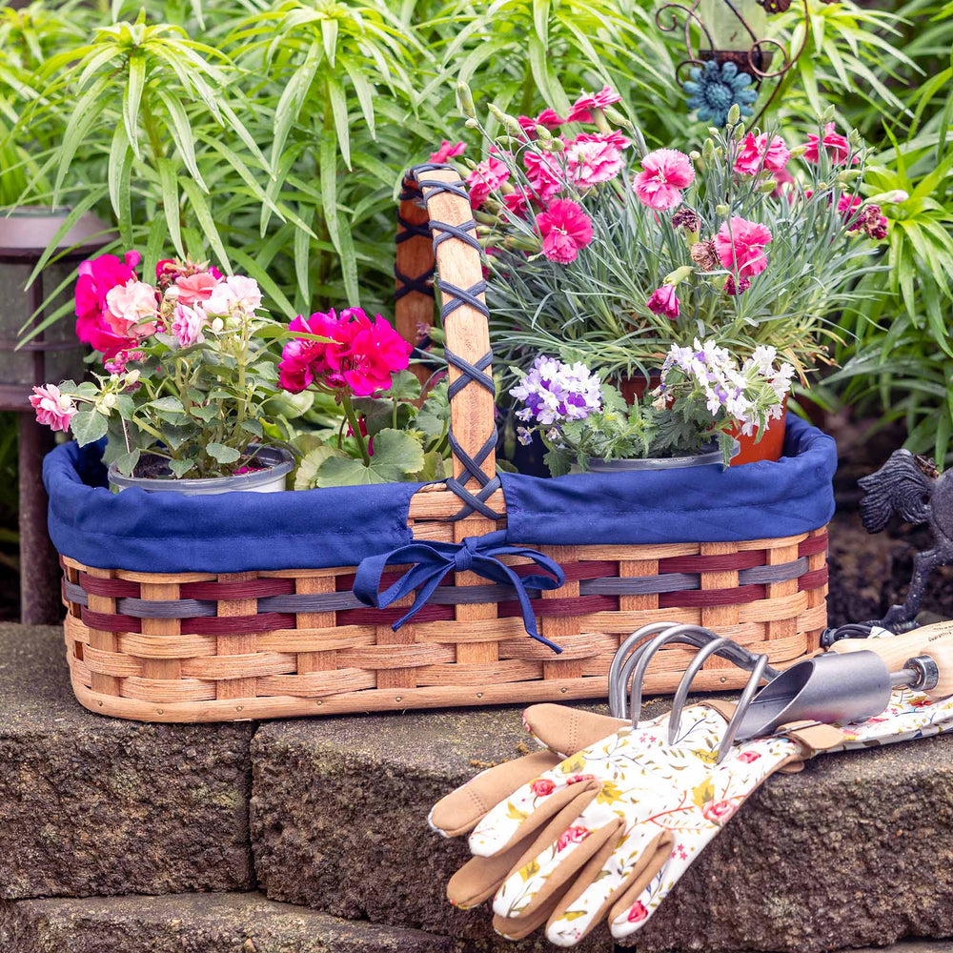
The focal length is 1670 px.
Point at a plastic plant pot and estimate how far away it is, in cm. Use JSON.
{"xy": [215, 485], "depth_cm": 95.4}
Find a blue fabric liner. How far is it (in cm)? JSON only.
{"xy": [386, 514], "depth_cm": 93.7}
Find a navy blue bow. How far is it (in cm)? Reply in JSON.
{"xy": [455, 562], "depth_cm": 93.4}
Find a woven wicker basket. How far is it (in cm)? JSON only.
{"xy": [457, 622], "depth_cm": 96.4}
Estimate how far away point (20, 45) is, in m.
1.361
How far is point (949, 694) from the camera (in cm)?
95.0
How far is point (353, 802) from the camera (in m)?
0.940
